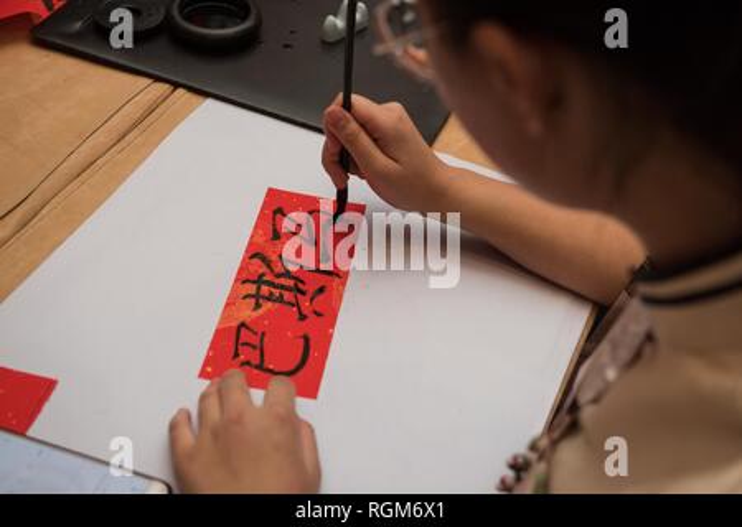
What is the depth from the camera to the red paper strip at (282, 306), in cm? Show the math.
Opposite edges: (306, 194), (256, 388)
Real span across the line of sight ≈ 18.3 cm
Apparent span = √((306 - 256)² + (388 - 194)²) = 200 px
Focal length ≈ 750 px
Depth = focal length × real span / apparent span = 750 × 18.3 / 200 = 68.6 cm
